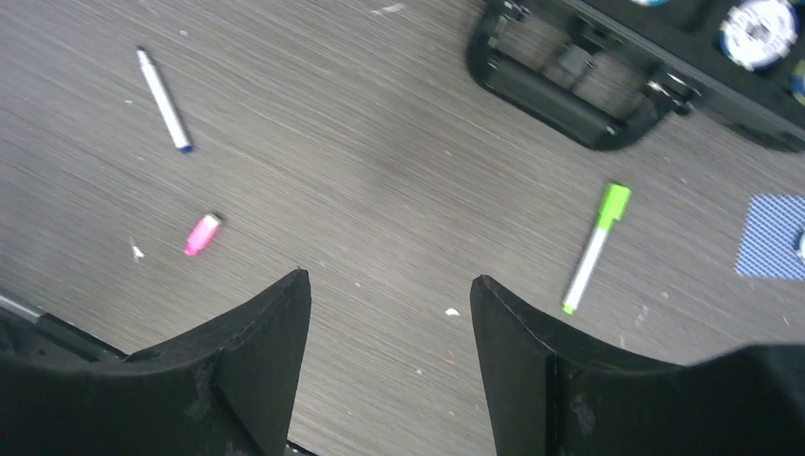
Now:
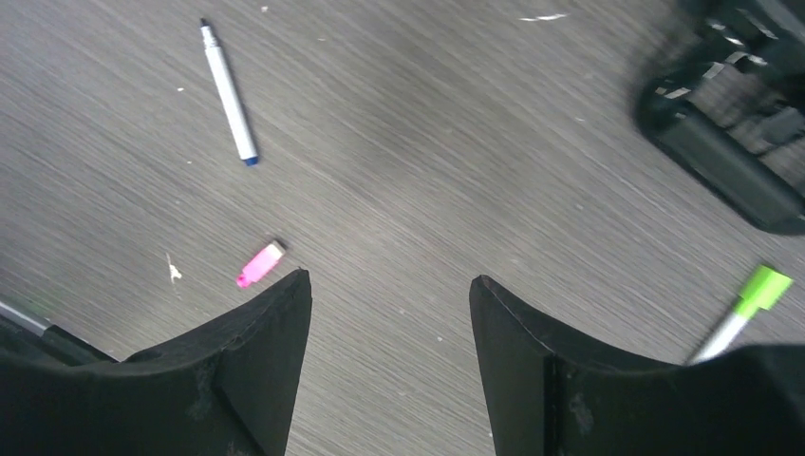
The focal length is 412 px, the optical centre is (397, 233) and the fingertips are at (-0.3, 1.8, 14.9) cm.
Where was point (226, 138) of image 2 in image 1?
[166, 134]
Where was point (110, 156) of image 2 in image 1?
[80, 161]
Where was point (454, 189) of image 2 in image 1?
[345, 152]
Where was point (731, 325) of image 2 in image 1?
[596, 238]
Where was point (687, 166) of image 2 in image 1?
[523, 107]
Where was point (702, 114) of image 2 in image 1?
[514, 60]
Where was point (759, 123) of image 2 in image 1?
[558, 60]
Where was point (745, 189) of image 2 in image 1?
[564, 116]
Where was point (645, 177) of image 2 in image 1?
[494, 121]
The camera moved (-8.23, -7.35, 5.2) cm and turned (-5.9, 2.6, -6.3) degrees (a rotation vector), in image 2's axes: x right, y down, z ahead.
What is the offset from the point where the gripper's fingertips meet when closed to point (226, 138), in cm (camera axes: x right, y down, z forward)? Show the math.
Match in image 1: (166, 134)
Lens distortion: small
Without the rotation = (166, 134) rotated by (5.9, -2.6, 6.3) degrees = (148, 57)
Parallax in y = 57 − 138 = -81 px
Pixels from centre = 57 − 233 = -176 px
Depth = (focal length × move down − pixels from centre × move ahead) / parallax = (412 × (-7.35) − (-176) × 5.2) / (-81) = (-3028.2 − (-915.2)) / (-81) = -2113 / (-81) = 26.1 cm
Right of the camera = (x − centre x) × depth / focal length = (226 − 397) × 26.1 / 412 = -10.8 cm
Down from the camera = (y − centre y) × depth / focal length = (138 − 233) × 26.1 / 412 = -6.0 cm
Offset = (right, down, depth) − fingertips = (-10.8, -6.0, 26.1) − (-0.3, 1.8, 14.9) = (-10.5, -7.8, 11.2) cm
Would closing now pinch that exact spot? no
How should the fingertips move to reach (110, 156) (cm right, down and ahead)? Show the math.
Match in image 1: (80, 161)
Lens distortion: small
Without the rotation = (80, 161) rotated by (5.9, -2.6, 6.3) degrees = (52, 75)
Parallax in y = 75 − 156 = -81 px
Pixels from centre = 75 − 233 = -158 px
Depth = (focal length × move down − pixels from centre × move ahead) / parallax = (412 × (-7.35) − (-158) × 5.2) / (-81) = (-3028.2 − (-821.6)) / (-81) = -2206.6 / (-81) = 27.2 cm
Right of the camera ≈ -19.2 cm
Down from the camera ≈ -5.2 cm
Offset = (right, down, depth) − fingertips = (-19.2, -5.2, 27.2) − (-0.3, 1.8, 14.9) = (-18.9, -7.0, 12.3) cm
Would closing now pinch that exact spot? no
